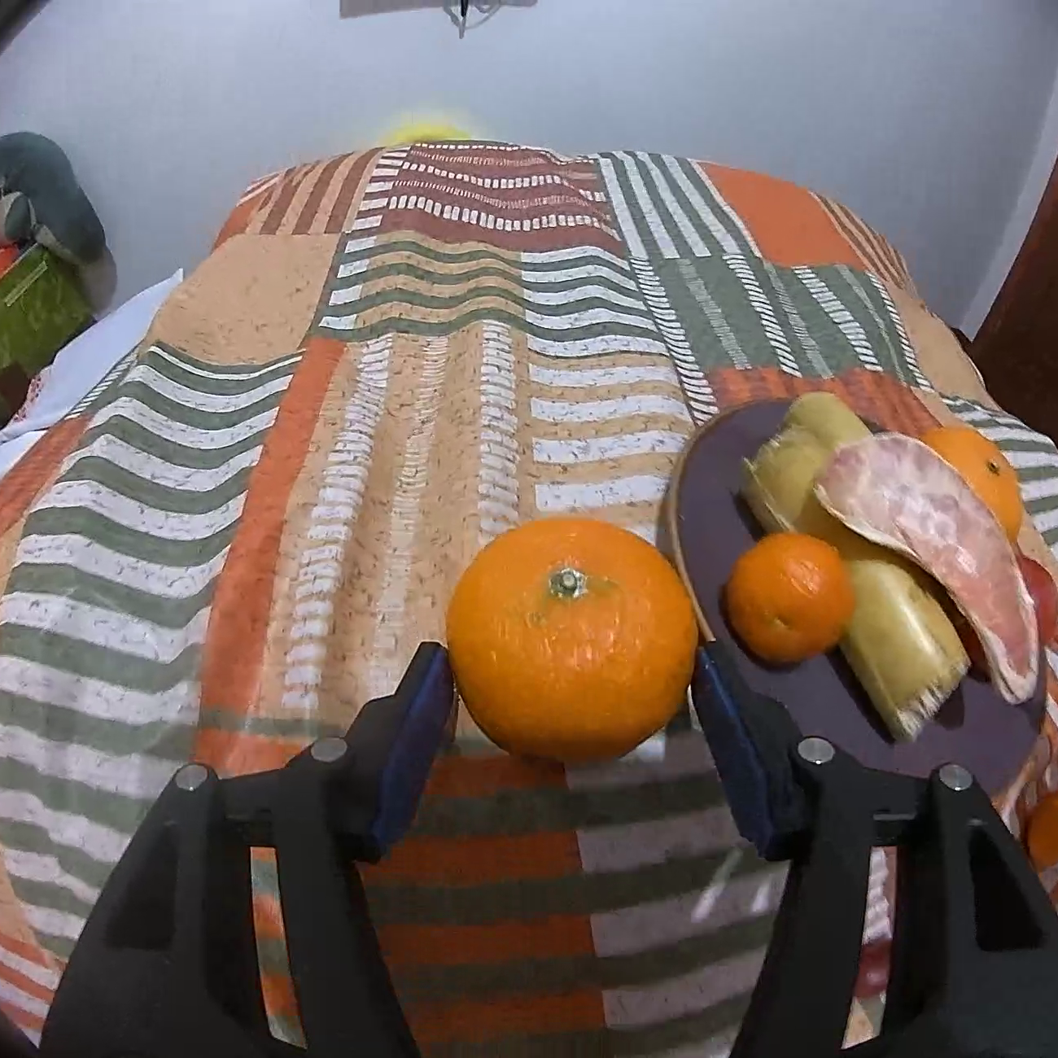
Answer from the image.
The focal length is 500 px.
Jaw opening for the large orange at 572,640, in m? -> Looks like 0.057 m.
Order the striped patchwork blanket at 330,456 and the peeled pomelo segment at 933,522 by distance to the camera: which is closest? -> The peeled pomelo segment, it seems.
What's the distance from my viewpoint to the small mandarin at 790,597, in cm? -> Close to 12.0 cm.
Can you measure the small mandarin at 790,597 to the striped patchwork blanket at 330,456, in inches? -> Around 6.2 in.
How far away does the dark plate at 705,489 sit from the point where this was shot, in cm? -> 16.8 cm.
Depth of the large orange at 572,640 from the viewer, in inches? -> Depth: 3.9 in.
